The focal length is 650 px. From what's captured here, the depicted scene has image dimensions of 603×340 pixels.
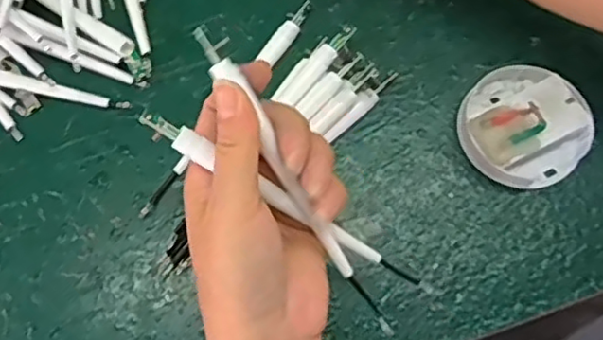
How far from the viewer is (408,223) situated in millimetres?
369

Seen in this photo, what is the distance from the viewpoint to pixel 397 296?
360mm

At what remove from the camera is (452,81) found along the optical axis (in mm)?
391

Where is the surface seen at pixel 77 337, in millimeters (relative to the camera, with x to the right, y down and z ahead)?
(-122, 89, 349)

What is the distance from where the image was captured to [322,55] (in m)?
0.372

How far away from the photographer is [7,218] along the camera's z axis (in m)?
0.359

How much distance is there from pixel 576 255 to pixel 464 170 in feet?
0.226

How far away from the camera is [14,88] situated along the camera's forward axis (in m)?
0.371

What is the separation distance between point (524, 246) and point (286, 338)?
0.155 m

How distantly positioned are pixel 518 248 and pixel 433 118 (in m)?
0.082

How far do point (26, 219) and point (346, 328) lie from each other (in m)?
0.187

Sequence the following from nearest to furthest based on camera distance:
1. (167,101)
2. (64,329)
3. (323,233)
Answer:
(323,233)
(64,329)
(167,101)

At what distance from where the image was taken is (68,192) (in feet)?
1.195

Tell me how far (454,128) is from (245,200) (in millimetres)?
162

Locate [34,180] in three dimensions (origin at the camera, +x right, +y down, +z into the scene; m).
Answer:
(-0.156, 0.006, 0.365)

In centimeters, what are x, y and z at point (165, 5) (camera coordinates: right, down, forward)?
(-8.8, -10.6, 39.7)

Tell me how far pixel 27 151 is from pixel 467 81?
0.862 feet

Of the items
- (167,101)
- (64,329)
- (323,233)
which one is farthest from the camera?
(167,101)

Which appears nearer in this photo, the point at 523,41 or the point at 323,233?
the point at 323,233

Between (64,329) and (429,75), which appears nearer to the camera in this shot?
(64,329)

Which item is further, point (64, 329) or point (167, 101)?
point (167, 101)

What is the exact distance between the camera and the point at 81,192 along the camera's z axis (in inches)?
14.36

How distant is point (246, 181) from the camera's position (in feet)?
0.887
